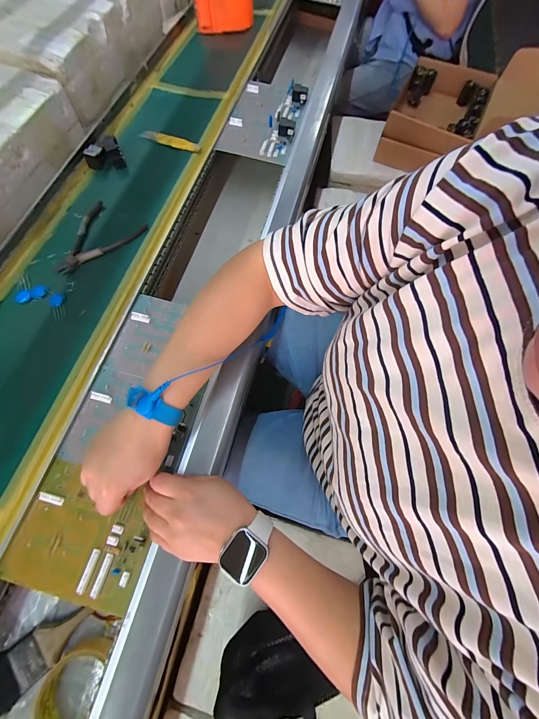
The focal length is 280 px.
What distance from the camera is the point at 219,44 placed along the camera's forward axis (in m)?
0.698

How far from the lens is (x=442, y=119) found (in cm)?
91.5

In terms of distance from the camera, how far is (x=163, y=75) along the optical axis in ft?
2.005

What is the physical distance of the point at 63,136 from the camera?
54.7 cm

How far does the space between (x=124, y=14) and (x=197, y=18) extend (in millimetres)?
162

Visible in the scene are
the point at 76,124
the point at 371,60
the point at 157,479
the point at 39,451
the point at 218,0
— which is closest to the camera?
the point at 157,479

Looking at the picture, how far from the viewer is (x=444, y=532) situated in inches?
7.23

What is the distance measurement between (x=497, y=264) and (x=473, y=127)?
3.196ft

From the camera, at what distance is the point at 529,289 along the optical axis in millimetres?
164

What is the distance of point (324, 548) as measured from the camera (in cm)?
51.1

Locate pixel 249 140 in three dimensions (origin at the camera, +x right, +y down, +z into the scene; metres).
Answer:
(-0.041, -0.440, 0.567)

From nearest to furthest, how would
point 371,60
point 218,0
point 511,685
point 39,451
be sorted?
1. point 511,685
2. point 39,451
3. point 218,0
4. point 371,60

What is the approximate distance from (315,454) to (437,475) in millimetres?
198

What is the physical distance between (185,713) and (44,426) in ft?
1.611

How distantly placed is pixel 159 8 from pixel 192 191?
62.3 cm

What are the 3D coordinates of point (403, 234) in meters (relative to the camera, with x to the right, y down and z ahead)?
(0.102, -0.095, 0.214)

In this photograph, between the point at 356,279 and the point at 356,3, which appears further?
the point at 356,3

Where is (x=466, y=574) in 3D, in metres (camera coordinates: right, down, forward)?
(0.121, 0.132, 0.174)

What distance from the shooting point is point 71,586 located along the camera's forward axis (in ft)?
0.983

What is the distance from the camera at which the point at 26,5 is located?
54.3 cm

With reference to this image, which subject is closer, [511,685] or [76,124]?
[511,685]

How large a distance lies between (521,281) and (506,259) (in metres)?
0.016
